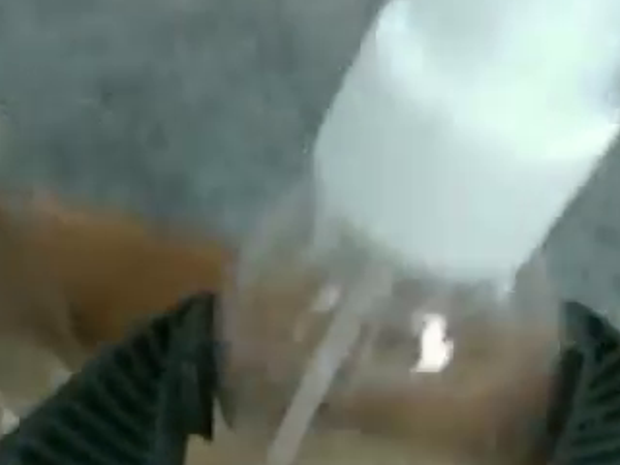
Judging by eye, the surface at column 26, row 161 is 221 millimeters from the camera.
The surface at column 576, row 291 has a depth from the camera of 206 millimeters.
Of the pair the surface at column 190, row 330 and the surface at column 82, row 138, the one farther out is the surface at column 82, row 138.
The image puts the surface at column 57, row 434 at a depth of 95 millimeters.
